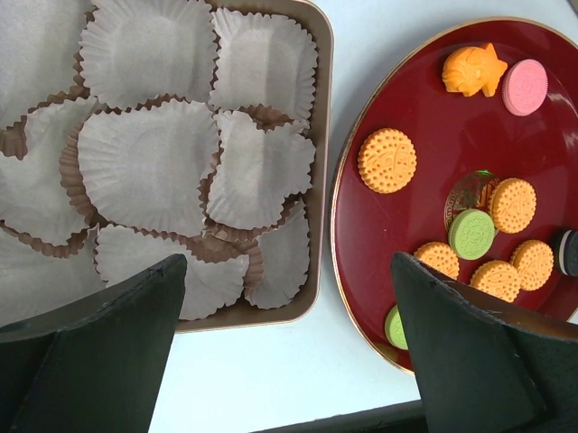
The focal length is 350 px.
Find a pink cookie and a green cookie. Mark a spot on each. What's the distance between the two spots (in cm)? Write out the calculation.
Pink cookie: pixel (526, 78), depth ≈ 29.4 cm
Green cookie: pixel (472, 229), depth ≈ 30.2 cm
Difference across the image ≈ 13.4 cm
Depth difference = 30.2 − 29.4 = 0.8 cm
Distance = √(difference across the image² + depth difference²) = √(13.4² + 0.8²) = 13.4 cm
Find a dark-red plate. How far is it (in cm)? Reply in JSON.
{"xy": [462, 135], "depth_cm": 29.2}
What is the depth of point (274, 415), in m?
0.291
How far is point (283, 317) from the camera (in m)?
0.220
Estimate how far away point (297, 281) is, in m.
0.239
